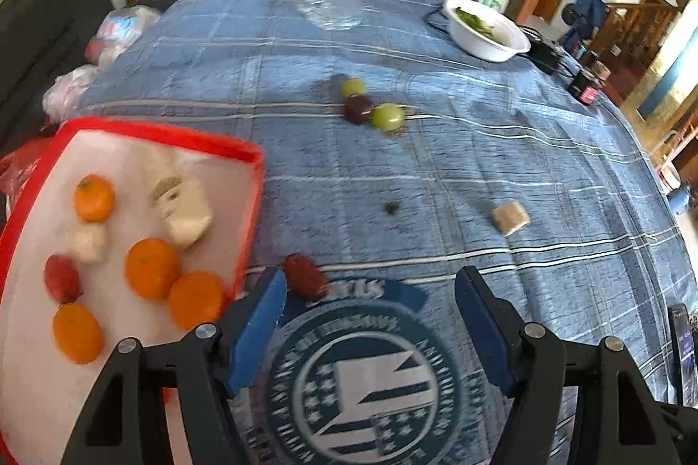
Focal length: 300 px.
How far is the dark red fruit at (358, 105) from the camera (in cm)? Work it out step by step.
Actual size ≈ 2.7 cm
Edge pixels: (352, 122), (363, 94)
Size in the image = √((363 − 352)² + (122 − 94)²) = 30 px
Depth = focal length × actual size ÷ size in the image = 300 × 2.7 ÷ 30 = 27.0 cm
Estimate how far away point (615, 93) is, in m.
2.02
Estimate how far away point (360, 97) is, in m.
0.25
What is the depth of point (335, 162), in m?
0.23
